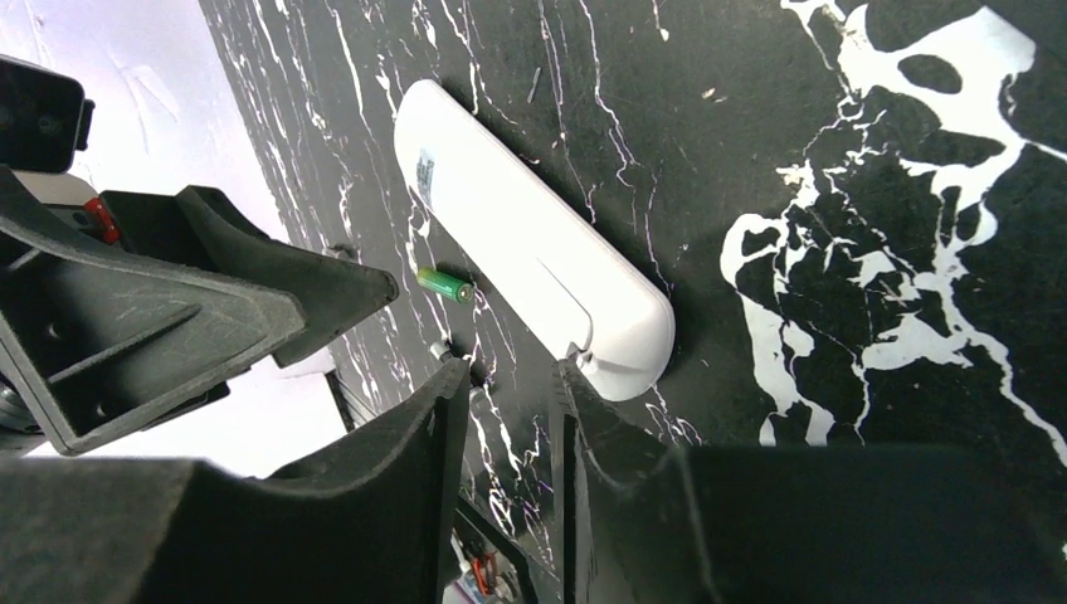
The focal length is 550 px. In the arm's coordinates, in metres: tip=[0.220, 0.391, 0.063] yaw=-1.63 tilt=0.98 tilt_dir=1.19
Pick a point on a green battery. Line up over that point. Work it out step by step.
Green battery: pixel (457, 290)
Where the gripper would land: (577, 338)
Gap right in the picture ≈ -0.097 m
Gap up in the picture ≈ -0.038 m (as if seen from straight overhead; perspective puts the point's pixel above the landing spot)
Picture right, in the arm's axes = (cos(yaw), sin(yaw)) = (cos(-1.63), sin(-1.63)) = (-0.059, -0.998)
Picture up, in the arm's axes = (-sin(yaw), cos(yaw)) = (0.998, -0.059)
Move = gap right × picture right + gap up × picture up = -0.097 × (-0.059, -0.998) + (-0.038) × (0.998, -0.059) = (-0.032, 0.099) m
Goal = tip + move = (0.220, 0.391) + (-0.032, 0.099) = (0.188, 0.490) m
Length of the move = √((-0.032)² + 0.099²) = 0.104 m
Lined up before moving (within 0.02 m)? 0.104 ≥ 0.02, so no
